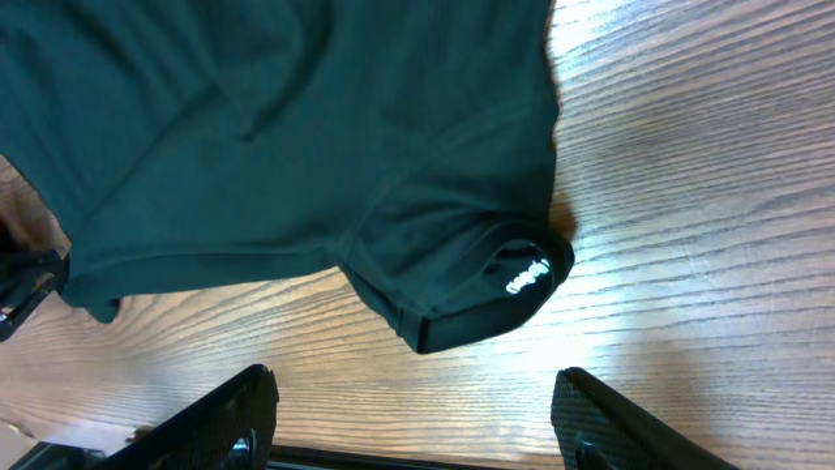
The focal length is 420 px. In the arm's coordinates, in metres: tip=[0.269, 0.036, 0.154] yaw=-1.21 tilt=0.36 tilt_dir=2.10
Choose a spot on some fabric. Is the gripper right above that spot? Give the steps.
Fabric: pixel (251, 139)
Where the gripper would land: (519, 166)
Error right in the image ≈ -0.177 m
Error up in the image ≈ -0.002 m
Image right, in the arm's axes = (cos(yaw), sin(yaw)) = (cos(-1.21), sin(-1.21)) = (0.353, -0.936)
Image up, in the arm's axes = (-sin(yaw), cos(yaw)) = (0.936, 0.353)
Move = error right · image right + error up · image up = -0.177 · (0.353, -0.936) + (-0.002) · (0.936, 0.353) = (-0.064, 0.165) m
New position = tip + move = (0.269, 0.036) + (-0.064, 0.165) = (0.205, 0.201) m
Length of the move = √((-0.064)² + 0.165²) = 0.177 m
Lined up (within 0.02 m)? 0.177 ≥ 0.02, so no
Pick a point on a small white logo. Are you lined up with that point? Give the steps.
Small white logo: pixel (538, 268)
Where the gripper would land: (519, 166)
Error right in the image ≈ 0.019 m
Error up in the image ≈ -0.053 m
Image right, in the arm's axes = (cos(yaw), sin(yaw)) = (cos(-1.21), sin(-1.21)) = (0.353, -0.936)
Image up, in the arm's axes = (-sin(yaw), cos(yaw)) = (0.936, 0.353)
Move = error right · image right + error up · image up = 0.019 · (0.353, -0.936) + (-0.053) · (0.936, 0.353) = (-0.043, -0.036) m
New position = tip + move = (0.269, 0.036) + (-0.043, -0.036) = (0.226, 0.000) m
Length of the move = √((-0.043)² + (-0.036)²) = 0.056 m
Lined up (within 0.02 m)? 0.056 ≥ 0.02, so no
